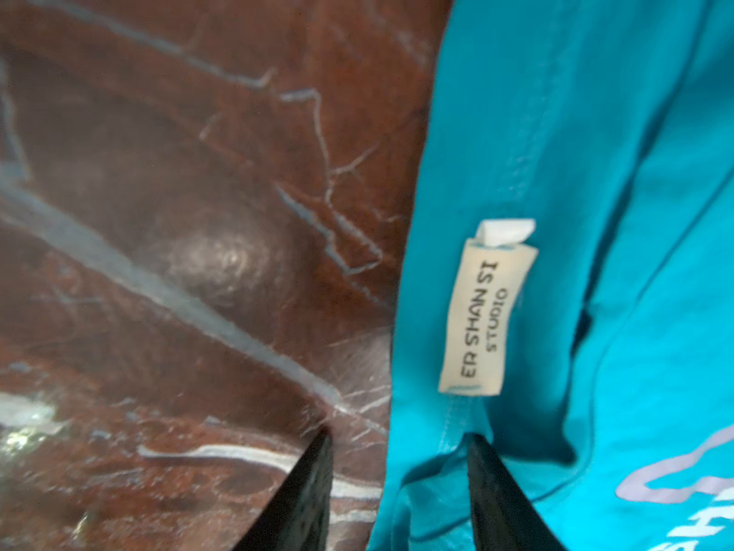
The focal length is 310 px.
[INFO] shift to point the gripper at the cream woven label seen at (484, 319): 2.2 centimeters right, 4.5 centimeters up.
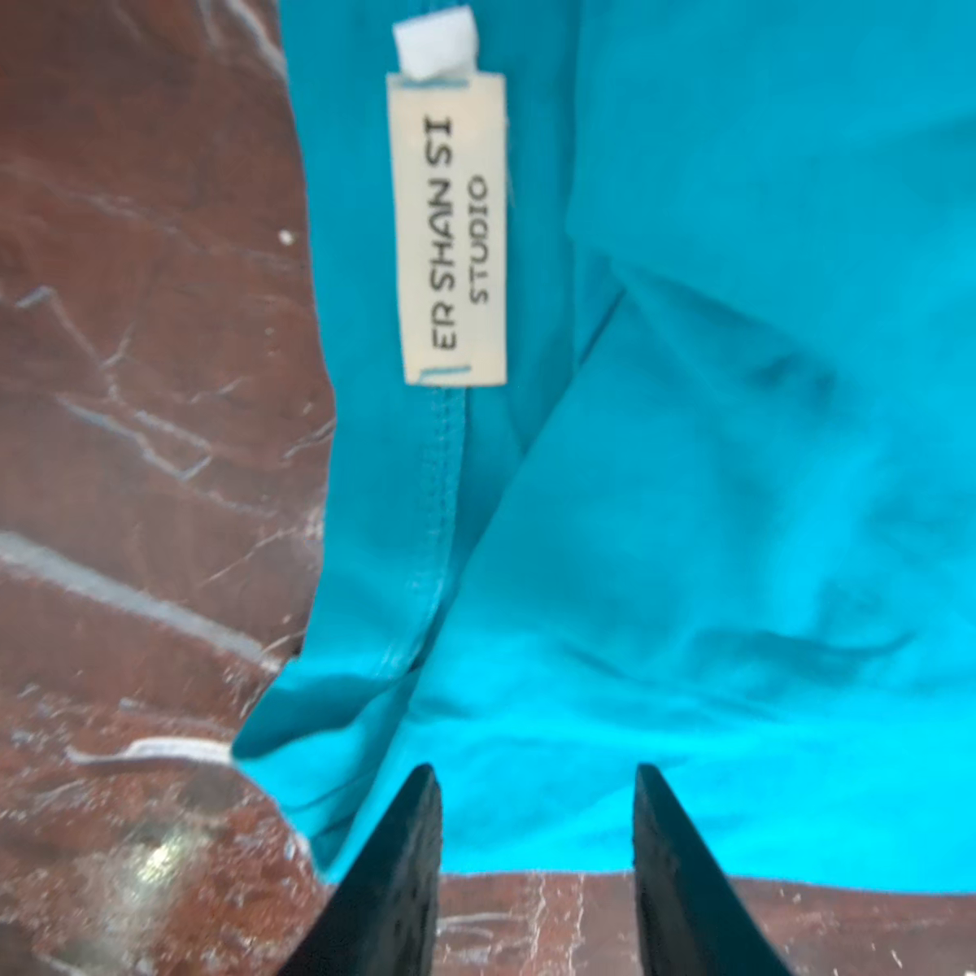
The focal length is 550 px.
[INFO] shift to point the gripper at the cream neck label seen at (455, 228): 1.0 centimeters left, 8.3 centimeters up.
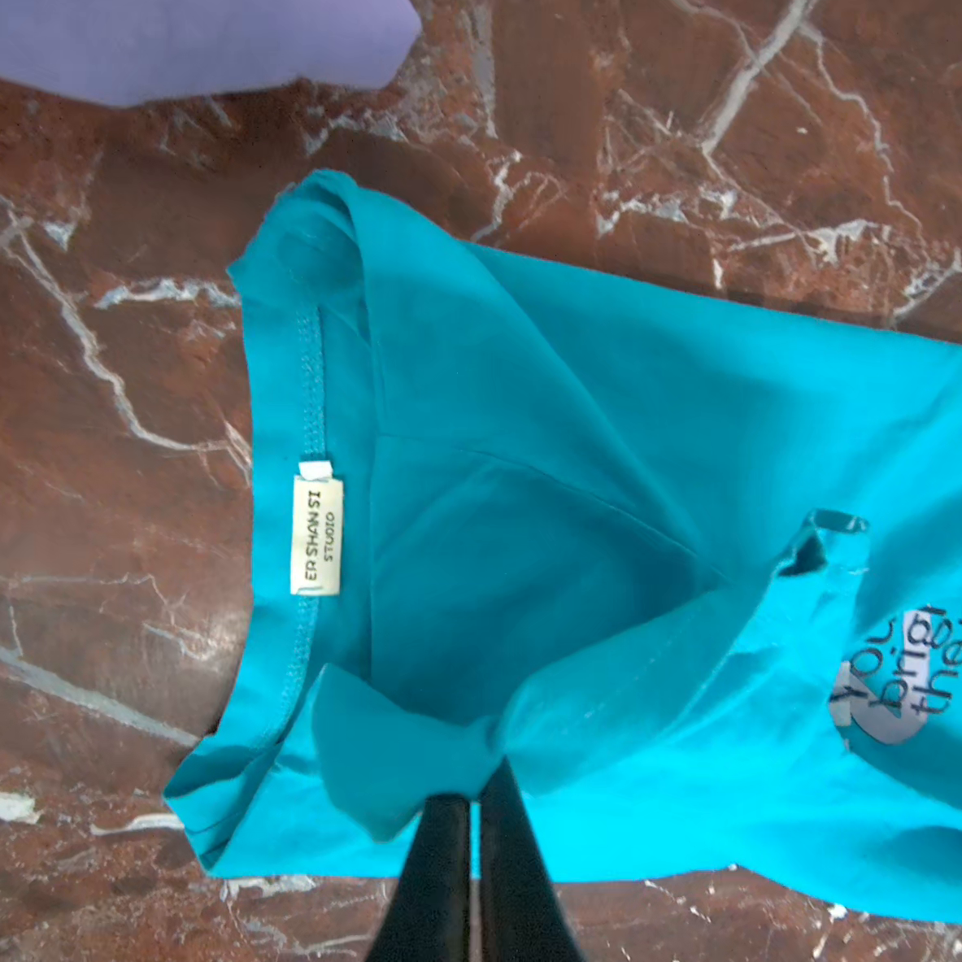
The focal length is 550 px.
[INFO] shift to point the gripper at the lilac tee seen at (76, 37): 7.3 centimeters left, 11.0 centimeters up.
